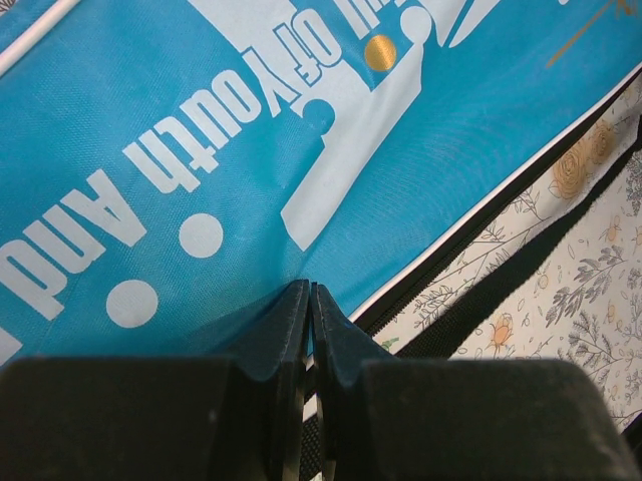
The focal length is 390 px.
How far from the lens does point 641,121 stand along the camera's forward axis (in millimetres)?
289

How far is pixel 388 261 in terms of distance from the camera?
16.9 cm

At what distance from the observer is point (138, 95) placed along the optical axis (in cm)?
11.2

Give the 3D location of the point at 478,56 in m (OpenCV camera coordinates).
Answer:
(0.074, -0.084, 0.175)

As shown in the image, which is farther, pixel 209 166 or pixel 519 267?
pixel 519 267

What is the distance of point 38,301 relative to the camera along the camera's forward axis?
107mm

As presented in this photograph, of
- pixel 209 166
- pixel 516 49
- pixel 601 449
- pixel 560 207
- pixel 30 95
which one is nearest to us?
pixel 601 449

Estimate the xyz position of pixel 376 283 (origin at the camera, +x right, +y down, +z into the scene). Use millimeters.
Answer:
(27, 17, 167)

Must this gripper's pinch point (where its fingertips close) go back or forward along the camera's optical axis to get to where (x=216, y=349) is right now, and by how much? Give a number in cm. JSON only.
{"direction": "back", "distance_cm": 1.9}

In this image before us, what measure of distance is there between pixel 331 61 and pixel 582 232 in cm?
22.3

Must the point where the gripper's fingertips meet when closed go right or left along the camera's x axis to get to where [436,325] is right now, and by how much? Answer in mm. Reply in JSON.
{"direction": "right", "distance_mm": 64}

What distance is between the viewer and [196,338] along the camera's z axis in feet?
0.42

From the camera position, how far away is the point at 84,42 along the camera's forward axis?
10.4cm

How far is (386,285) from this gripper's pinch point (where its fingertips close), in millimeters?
39

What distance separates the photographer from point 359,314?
16.4cm

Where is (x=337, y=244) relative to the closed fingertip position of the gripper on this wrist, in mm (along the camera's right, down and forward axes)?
(11, -18, 6)

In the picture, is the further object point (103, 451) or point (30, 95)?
point (30, 95)

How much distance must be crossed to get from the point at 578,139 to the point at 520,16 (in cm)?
9.3

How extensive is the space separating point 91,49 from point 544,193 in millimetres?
241

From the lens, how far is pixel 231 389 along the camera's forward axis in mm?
41

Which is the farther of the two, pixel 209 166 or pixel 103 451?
pixel 209 166

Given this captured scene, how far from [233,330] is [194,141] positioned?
2.46 inches

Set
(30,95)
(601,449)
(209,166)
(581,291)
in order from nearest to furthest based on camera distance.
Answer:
(601,449) → (30,95) → (209,166) → (581,291)

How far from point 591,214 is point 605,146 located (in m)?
0.05

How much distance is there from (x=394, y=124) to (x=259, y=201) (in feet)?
0.22

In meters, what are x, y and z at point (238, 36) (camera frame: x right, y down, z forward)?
(-0.023, -0.065, 0.122)

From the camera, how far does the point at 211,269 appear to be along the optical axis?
128 millimetres
